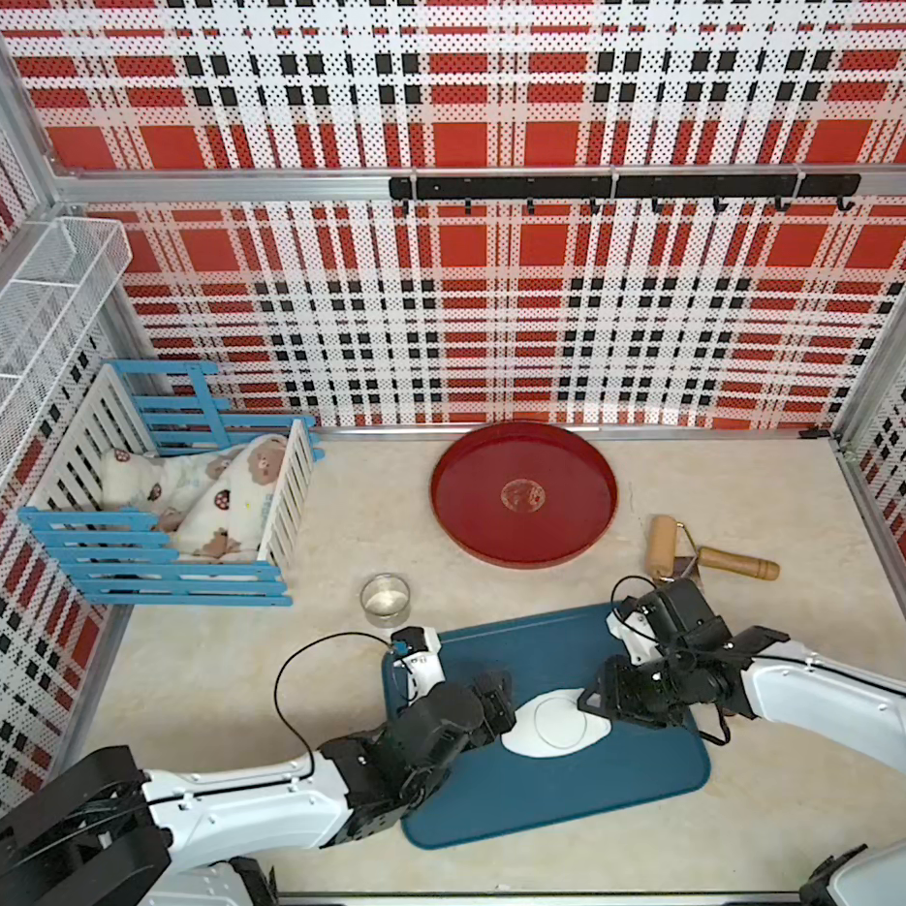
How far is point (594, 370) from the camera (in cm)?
121.4
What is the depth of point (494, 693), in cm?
77.7
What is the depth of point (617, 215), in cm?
98.0
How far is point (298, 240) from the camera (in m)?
1.003
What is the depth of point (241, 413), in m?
1.270
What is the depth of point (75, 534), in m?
0.963
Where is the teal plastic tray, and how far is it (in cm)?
(391, 667), 94.7 cm
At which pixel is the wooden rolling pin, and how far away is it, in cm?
(672, 554), 105.2 cm
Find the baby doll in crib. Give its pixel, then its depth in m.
(213, 503), 1.055 m
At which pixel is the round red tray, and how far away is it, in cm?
(535, 495), 114.3 cm
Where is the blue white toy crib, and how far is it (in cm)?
(142, 491), 105.9 cm
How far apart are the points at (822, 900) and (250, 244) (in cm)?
103.8
